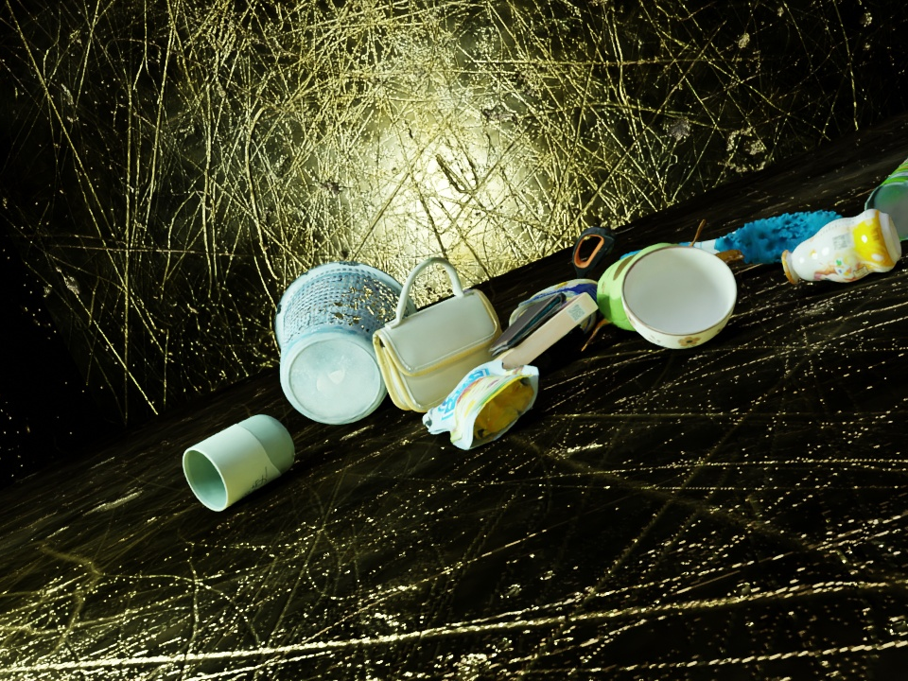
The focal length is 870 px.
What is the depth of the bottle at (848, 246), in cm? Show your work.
Opposite edges: (784, 270), (898, 234)
Physical size across the line of sight ~ 11.9 cm
Size in pixels = sqrt((898 - 784)**2 + (270 - 234)**2) = 120 px
Depth = focal length * physical size / size in pixels = 870 * 11.9 / 120 = 86.3 cm
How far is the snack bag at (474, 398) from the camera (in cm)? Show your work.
Opposite edges: (453, 445), (536, 367)
Physical size across the line of sight ~ 11.9 cm
Size in pixels = sqrt((536 - 453)**2 + (445 - 367)**2) = 114 px
Depth = focal length * physical size / size in pixels = 870 * 11.9 / 114 = 90.8 cm
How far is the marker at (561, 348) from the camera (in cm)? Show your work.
Opposite edges: (539, 371), (588, 333)
Physical size across the line of sight ~ 7.8 cm
Size in pixels = sqrt((588 - 539)**2 + (371 - 333)**2) = 62 px
Depth = focal length * physical size / size in pixels = 870 * 7.8 / 62 = 109.5 cm
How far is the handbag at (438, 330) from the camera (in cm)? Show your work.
Opposite edges: (385, 385), (487, 297)
Physical size across the line of sight ~ 17.4 cm
Size in pixels = sqrt((487 - 385)**2 + (385 - 297)**2) = 135 px
Depth = focal length * physical size / size in pixels = 870 * 17.4 / 135 = 112.1 cm
